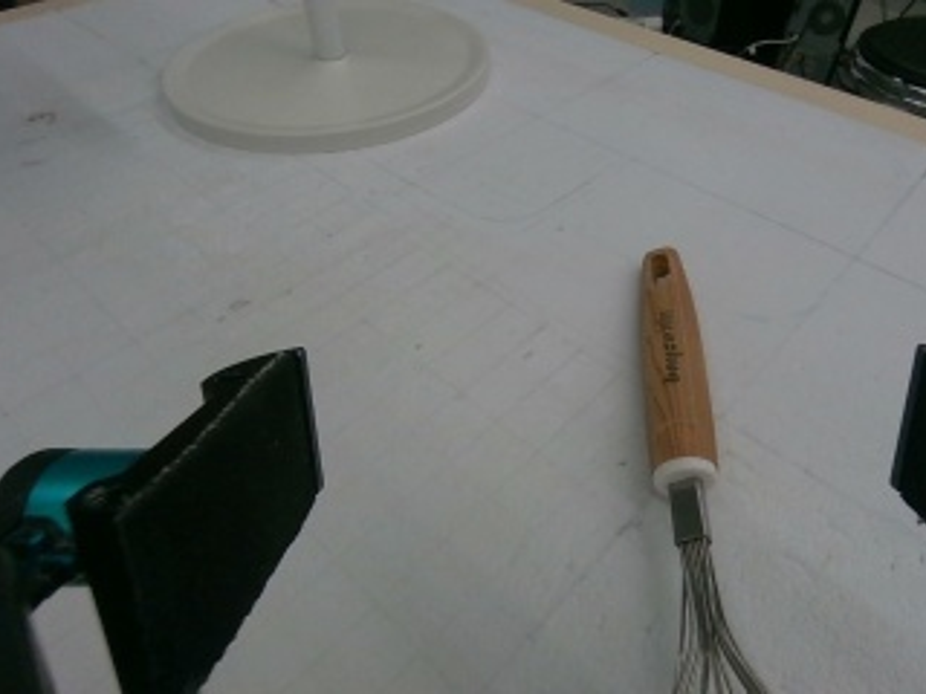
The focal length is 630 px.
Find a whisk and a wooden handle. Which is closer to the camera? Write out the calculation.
Whisk: pixel (719, 660), depth: about 16.6 cm
Wooden handle: pixel (681, 438), depth: about 19.8 cm
Depths: 16.6 < 19.8
Closer: whisk
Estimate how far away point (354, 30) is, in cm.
44.6
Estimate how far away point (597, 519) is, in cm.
19.9
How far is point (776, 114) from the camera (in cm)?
38.3
